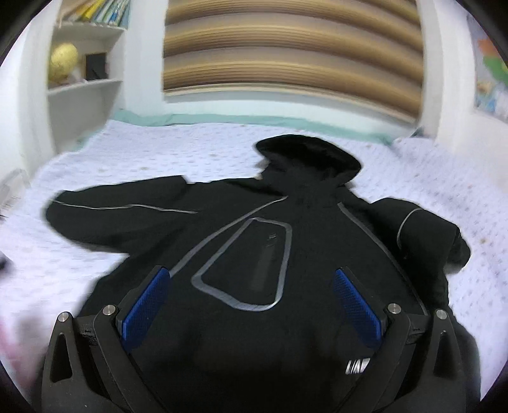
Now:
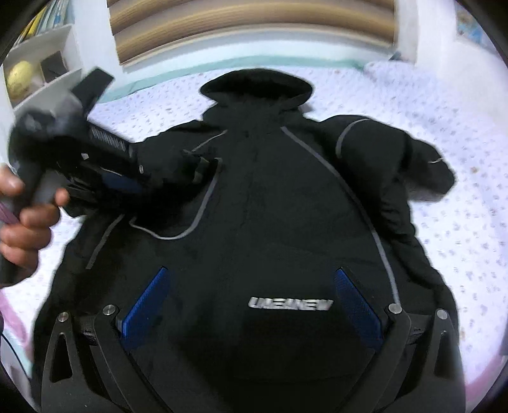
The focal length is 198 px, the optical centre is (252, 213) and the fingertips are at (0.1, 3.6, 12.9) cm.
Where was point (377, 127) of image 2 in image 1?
[432, 218]
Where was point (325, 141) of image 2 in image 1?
[377, 221]
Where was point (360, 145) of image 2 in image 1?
[417, 233]
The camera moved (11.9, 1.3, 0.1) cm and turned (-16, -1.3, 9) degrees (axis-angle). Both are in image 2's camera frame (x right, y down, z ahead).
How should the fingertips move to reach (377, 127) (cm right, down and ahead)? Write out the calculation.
Match in image 1: (432, 218)
Lens distortion: too large to triangulate
Estimated depth ≈ 18.0 cm
Right of the camera ≈ 14.5 cm
Down from the camera ≈ -9.9 cm
From the fingertips = (right, down, depth) - fingertips = (14.5, -9.9, 18.0) - (0.1, 3.6, 12.9) = (14.4, -13.5, 5.1) cm
Between the fingers? no
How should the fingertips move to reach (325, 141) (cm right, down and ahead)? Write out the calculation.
Match in image 1: (377, 221)
Lens distortion: too large to triangulate
Estimated depth ≈ 29.5 cm
Right of the camera ≈ 12.1 cm
Down from the camera ≈ -11.8 cm
From the fingertips = (right, down, depth) - fingertips = (12.1, -11.8, 29.5) - (0.1, 3.6, 12.9) = (12.0, -15.4, 16.6) cm
Between the fingers? no
